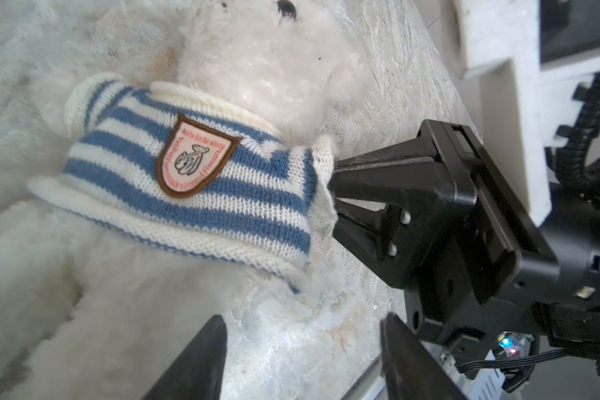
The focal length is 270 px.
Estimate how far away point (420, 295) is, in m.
0.126
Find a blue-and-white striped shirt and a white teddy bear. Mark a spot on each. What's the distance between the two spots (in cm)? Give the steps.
Blue-and-white striped shirt: pixel (196, 182), depth ≈ 12.6 cm
White teddy bear: pixel (263, 51), depth ≈ 16.5 cm
Offset across the image ≈ 7.7 cm
Depth offset = 16.5 - 12.6 = 3.9 cm
Total distance = √(offset across the image² + depth offset²) = √(7.7² + 3.9²) = 8.6 cm
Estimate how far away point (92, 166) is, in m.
0.134
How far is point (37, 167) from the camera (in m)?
0.174
